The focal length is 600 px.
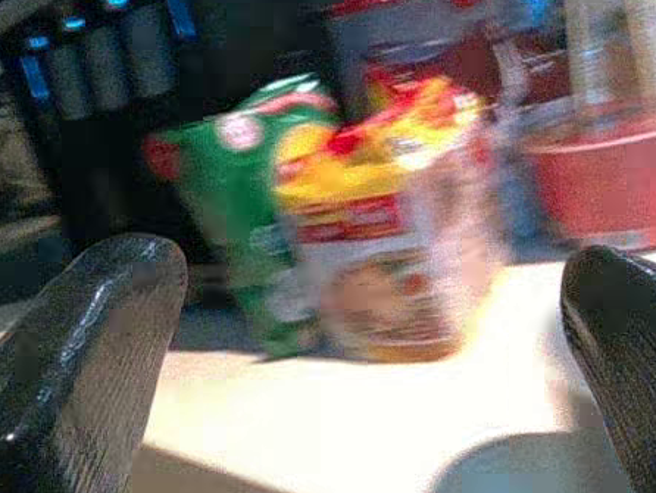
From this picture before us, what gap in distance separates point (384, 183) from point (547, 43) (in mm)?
273

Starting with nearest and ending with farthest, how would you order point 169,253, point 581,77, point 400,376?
point 169,253
point 400,376
point 581,77

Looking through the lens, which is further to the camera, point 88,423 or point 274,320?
point 274,320

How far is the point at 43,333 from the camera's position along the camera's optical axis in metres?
0.068

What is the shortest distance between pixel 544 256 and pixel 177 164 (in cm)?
26.2

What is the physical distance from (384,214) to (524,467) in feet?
0.441

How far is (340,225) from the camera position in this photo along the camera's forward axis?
326 mm

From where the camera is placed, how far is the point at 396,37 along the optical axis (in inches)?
19.29

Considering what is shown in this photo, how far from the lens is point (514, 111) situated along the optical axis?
44.7 centimetres

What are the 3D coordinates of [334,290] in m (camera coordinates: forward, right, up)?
(0.347, 0.004, -0.025)

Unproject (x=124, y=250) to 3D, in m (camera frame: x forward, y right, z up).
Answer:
(0.088, -0.030, -0.001)

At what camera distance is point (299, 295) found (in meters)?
0.369

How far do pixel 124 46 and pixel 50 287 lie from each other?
0.438m

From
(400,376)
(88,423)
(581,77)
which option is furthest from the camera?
(581,77)

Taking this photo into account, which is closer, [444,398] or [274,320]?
[444,398]

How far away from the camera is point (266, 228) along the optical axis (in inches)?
14.23

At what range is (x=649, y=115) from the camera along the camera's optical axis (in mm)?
406

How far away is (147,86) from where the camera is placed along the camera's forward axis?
46.8cm

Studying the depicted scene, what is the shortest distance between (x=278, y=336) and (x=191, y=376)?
0.066 m

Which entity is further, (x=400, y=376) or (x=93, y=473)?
(x=400, y=376)

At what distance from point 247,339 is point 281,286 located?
0.253 ft

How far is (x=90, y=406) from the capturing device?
0.068 meters

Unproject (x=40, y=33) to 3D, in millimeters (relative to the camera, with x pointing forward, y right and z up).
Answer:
(516, -255, 189)
